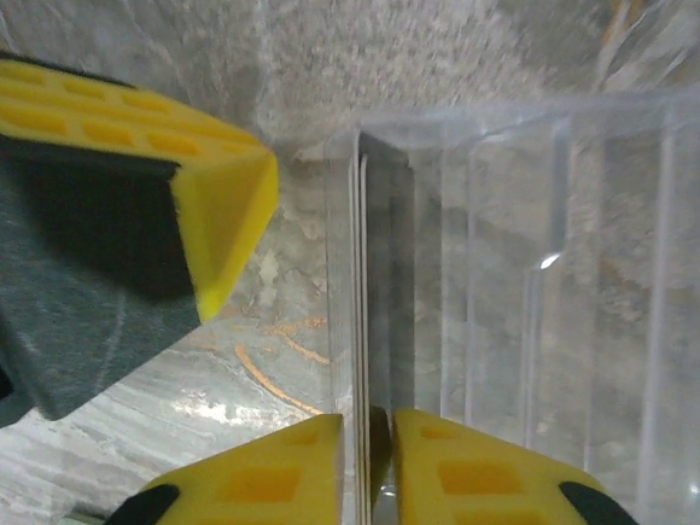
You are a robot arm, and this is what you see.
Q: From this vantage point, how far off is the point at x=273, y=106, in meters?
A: 0.132 meters
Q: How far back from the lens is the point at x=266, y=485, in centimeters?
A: 7.3 centimeters
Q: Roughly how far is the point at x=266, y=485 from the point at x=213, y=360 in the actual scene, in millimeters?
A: 81 millimeters
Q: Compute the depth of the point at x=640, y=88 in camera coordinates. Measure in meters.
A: 0.111 meters
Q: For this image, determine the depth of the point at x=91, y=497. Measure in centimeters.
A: 16.8 centimeters
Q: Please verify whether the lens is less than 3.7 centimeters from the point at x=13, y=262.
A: no
